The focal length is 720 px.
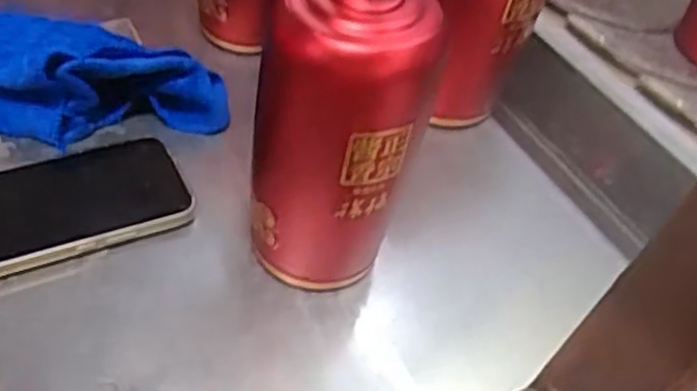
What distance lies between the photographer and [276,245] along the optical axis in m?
0.39

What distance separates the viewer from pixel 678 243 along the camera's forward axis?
0.704ft

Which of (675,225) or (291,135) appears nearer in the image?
(675,225)

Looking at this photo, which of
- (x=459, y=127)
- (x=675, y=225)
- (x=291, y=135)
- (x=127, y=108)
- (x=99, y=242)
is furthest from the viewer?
(x=459, y=127)

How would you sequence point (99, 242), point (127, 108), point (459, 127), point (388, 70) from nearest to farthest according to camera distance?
point (388, 70), point (99, 242), point (127, 108), point (459, 127)

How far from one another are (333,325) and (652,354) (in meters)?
0.20

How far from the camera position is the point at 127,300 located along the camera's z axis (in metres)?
0.39

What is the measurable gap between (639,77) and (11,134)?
44.3cm

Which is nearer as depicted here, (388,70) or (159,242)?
(388,70)

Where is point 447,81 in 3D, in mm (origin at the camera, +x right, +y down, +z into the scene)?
(65, -76, 497)

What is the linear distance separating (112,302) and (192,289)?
4.6 centimetres

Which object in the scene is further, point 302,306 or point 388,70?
point 302,306

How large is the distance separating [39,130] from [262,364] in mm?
212

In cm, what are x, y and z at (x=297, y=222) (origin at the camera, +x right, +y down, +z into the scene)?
(-2.7, 1.4, 37.6)

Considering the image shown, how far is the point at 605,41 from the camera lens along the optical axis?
0.57 m

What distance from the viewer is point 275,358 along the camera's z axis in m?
0.39

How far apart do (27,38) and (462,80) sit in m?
0.30

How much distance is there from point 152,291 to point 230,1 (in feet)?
0.74

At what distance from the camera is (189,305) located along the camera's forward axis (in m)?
0.40

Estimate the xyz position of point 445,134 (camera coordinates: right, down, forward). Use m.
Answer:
(0.068, -0.043, 0.530)

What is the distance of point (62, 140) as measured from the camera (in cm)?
45.5

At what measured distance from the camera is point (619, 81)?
0.55 metres

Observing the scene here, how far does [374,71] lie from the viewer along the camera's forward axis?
0.31 m
